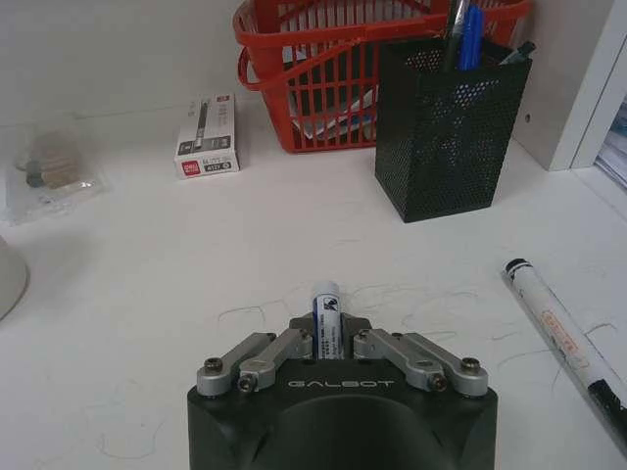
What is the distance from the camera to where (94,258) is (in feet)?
0.961

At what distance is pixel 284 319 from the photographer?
0.236 m

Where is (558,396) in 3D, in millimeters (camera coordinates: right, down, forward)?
(124, 79, 190)

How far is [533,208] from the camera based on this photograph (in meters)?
0.294

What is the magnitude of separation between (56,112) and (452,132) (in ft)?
1.640

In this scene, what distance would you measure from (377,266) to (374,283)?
0.049 ft

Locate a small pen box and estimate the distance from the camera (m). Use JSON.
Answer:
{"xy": [207, 149], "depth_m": 0.362}

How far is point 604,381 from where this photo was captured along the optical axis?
180 mm

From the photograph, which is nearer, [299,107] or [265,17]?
[299,107]

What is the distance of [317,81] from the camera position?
32.7cm

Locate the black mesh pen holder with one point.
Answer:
(453, 127)

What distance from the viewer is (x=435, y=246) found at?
273 mm

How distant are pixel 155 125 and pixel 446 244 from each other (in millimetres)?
371

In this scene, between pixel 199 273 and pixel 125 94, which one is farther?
pixel 125 94

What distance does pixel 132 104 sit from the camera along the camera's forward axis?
0.497 metres

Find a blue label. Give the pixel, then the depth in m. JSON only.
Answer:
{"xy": [325, 302], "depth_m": 0.210}

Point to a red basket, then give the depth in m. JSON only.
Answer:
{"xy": [323, 78], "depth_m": 0.321}

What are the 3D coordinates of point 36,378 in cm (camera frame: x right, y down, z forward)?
(-15.7, 8.1, 21.9)

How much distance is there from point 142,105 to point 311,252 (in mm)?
361

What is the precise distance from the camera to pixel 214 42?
45.7 centimetres

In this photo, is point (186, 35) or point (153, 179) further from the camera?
point (186, 35)
